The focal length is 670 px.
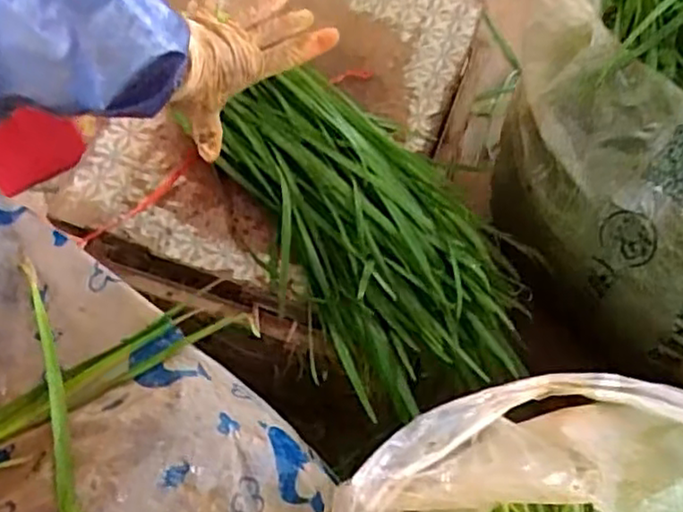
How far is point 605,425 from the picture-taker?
411 mm

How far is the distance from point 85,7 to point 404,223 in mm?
292

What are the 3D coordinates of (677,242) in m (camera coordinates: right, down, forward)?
(0.241, -0.010, 0.483)

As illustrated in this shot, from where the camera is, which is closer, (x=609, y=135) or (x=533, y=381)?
(x=533, y=381)

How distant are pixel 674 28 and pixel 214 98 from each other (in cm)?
34.7

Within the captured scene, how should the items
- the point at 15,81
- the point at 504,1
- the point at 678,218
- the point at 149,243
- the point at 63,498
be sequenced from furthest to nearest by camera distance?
the point at 504,1, the point at 149,243, the point at 678,218, the point at 15,81, the point at 63,498

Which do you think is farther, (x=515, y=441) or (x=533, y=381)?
(x=533, y=381)

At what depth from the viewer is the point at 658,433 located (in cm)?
40.3

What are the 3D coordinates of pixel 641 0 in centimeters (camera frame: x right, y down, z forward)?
(23.2, -19.8, 52.2)

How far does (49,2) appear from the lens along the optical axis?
381mm

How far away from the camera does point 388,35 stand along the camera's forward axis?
2.342 ft

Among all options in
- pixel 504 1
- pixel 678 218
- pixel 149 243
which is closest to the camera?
pixel 678 218

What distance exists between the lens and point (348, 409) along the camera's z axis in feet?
2.28

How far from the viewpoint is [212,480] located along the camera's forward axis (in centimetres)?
34.6

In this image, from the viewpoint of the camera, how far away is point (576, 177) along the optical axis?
0.53 m

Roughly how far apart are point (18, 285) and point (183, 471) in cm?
17.8

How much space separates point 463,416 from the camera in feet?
1.37

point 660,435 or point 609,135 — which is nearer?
point 660,435

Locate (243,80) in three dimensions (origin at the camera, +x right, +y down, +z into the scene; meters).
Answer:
(-0.076, -0.136, 0.522)

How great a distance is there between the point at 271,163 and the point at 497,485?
0.34 metres

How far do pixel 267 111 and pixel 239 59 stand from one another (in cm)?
7.1

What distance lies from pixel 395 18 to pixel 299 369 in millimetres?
377

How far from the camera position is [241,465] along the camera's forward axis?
0.37 meters
